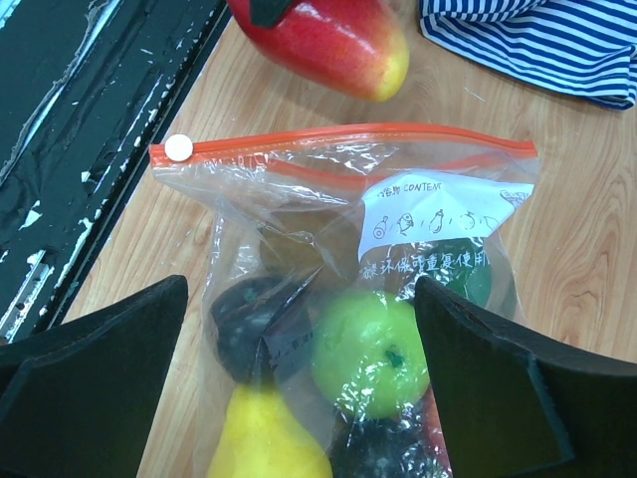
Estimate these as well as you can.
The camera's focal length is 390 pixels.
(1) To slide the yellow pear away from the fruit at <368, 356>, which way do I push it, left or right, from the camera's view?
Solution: left
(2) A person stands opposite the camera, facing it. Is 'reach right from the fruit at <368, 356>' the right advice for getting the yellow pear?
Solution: yes
